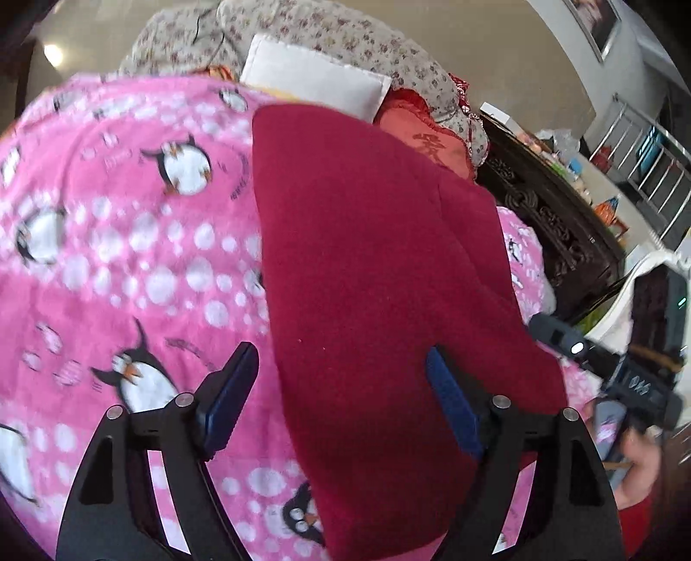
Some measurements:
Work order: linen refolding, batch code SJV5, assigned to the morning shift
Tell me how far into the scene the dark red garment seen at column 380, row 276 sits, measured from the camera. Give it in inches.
4.8 inches
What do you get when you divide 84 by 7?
Dividing 84 by 7 gives 12.
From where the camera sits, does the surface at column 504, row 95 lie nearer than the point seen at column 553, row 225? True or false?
false
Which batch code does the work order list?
SJV5
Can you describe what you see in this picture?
A folded dark red cloth lies on pink bedding printed with penguins, with gripper jaws in front of it, pillows behind it, and a hand holding another device on the right.
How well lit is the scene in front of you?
The scene is fairly well lit, with the bedding and cloth clearly visible.
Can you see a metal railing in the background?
Yes, there is a metal railing in the background on the right.
